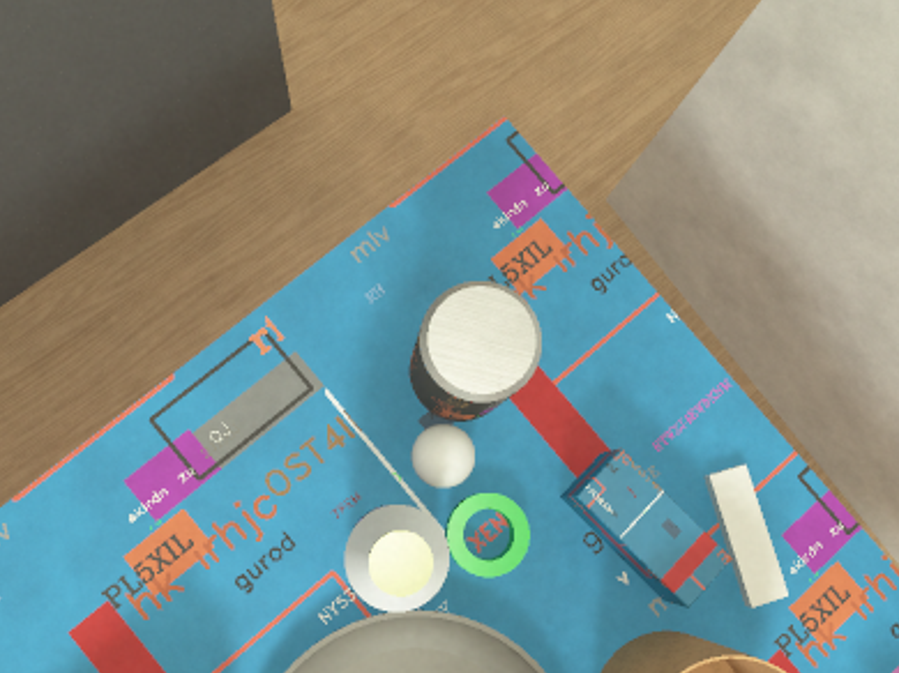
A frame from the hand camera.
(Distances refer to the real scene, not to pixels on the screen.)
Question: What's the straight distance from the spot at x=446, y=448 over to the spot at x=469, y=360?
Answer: 9.2 cm

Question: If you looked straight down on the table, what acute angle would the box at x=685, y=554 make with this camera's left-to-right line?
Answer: 45 degrees

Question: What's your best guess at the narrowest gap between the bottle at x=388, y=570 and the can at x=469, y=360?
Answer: 6.1 cm

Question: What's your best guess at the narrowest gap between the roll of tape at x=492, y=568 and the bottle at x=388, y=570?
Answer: 0.7 cm

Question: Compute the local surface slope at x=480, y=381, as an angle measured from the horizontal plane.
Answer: 2 degrees

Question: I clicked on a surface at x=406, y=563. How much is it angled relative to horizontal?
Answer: 0 degrees

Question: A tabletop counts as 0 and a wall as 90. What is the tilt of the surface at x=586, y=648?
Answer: 0 degrees

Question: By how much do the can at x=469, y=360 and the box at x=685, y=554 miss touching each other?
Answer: 7.0 cm

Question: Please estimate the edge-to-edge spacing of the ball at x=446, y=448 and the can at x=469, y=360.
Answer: 0.4 cm

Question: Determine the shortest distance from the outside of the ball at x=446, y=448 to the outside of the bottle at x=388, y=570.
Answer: 1.8 cm

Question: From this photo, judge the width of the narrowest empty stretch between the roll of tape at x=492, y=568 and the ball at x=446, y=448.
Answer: 1.1 cm

